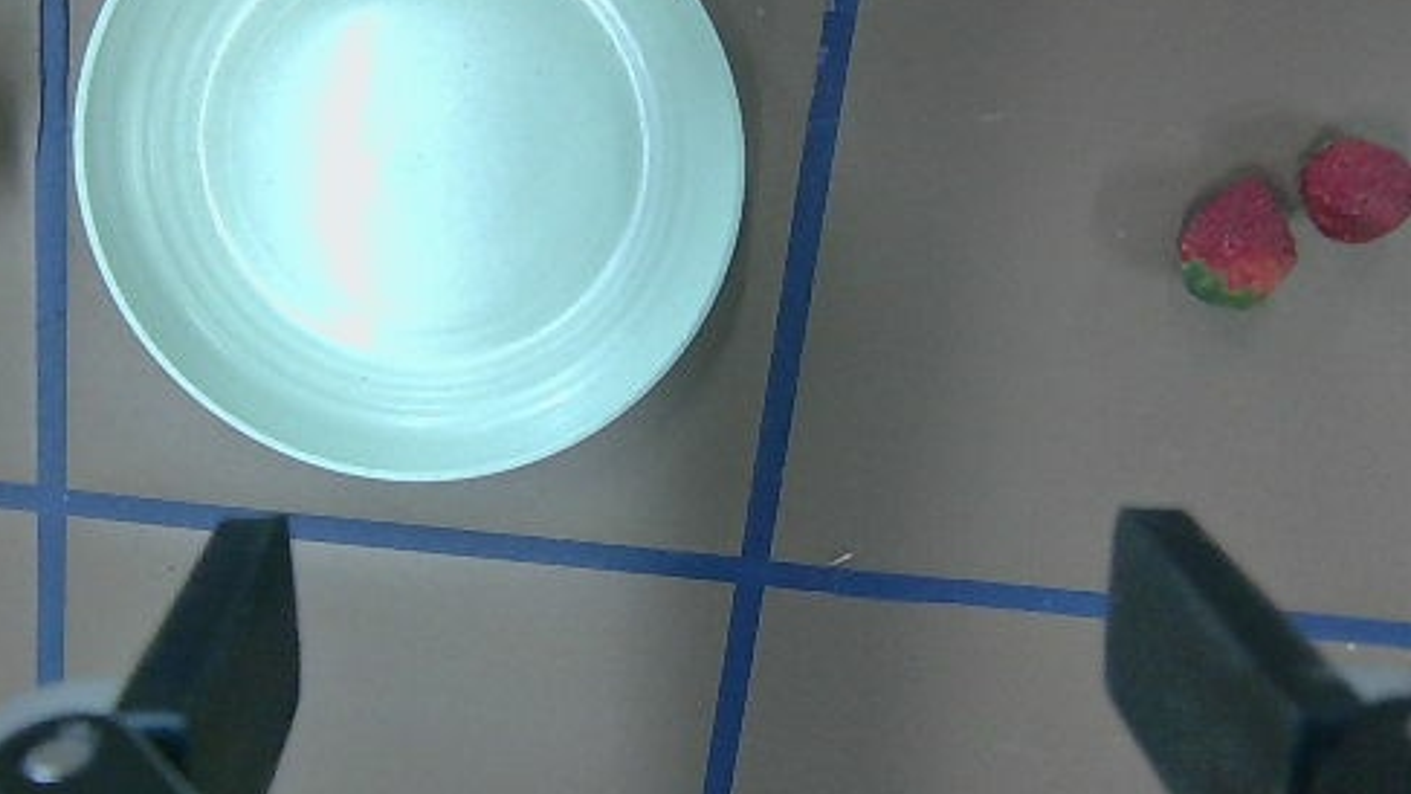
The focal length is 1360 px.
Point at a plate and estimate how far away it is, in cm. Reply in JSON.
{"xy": [409, 105], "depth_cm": 41.3}
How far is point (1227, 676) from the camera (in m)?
0.12
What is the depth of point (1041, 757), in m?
0.48
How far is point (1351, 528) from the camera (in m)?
0.45
